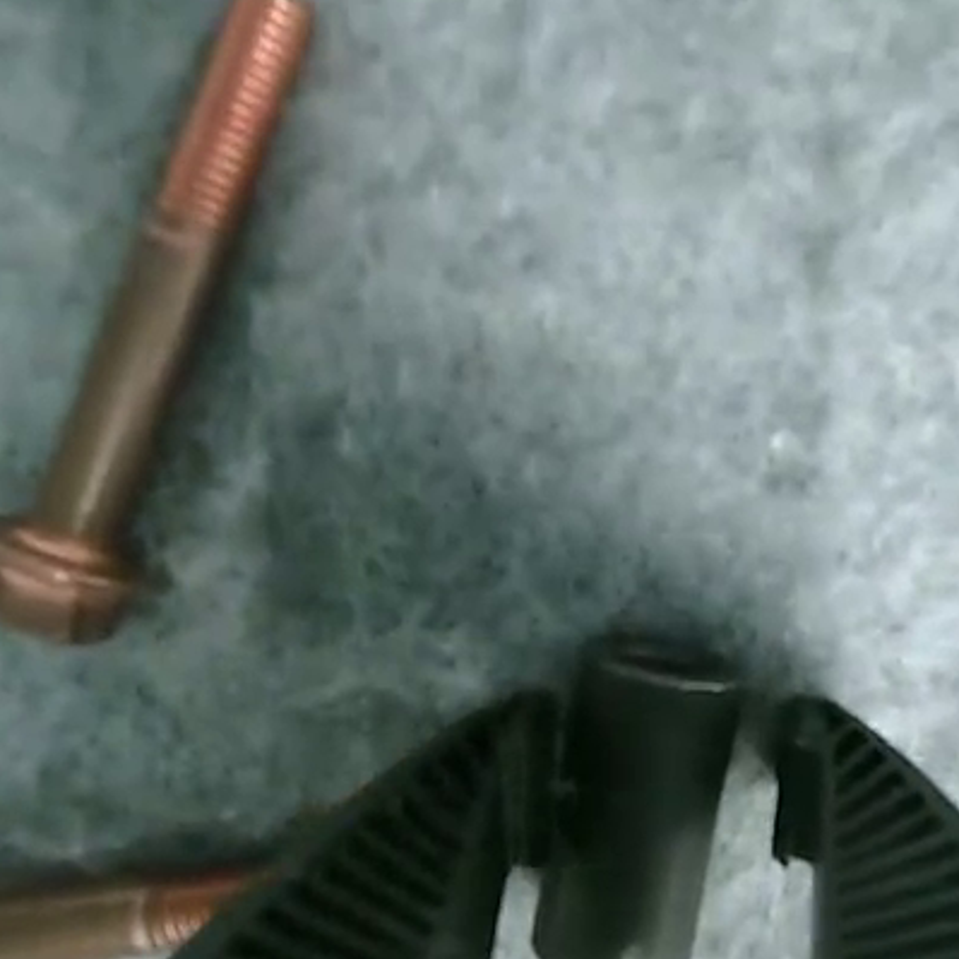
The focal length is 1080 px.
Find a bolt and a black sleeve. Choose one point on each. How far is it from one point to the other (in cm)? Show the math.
Bolt: pixel (140, 344), depth ≈ 11.4 cm
Black sleeve: pixel (633, 849), depth ≈ 10.6 cm
Offset in the image plane ≈ 7.2 cm
Depth offset = 11.4 − 10.6 = 0.8 cm
Total distance = √(offset in the image plane² + depth offset²) = √(7.2² + 0.8²) = 7.2 cm
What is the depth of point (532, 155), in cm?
11.4
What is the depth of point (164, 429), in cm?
12.0
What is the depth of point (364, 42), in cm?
11.5
